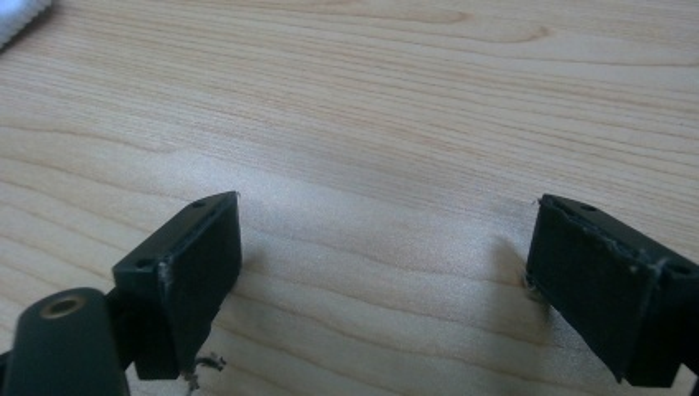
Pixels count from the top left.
From the camera's point of view, is the surface at (658,175) more than 6 cm away? -> yes
Of the surface at (670,73) and the surface at (592,240), which lies nearer to the camera? -> surface at (592,240)
How far apart are the surface at (630,185) and the surface at (670,73) in real space, point to point (cm)? -> 5.9
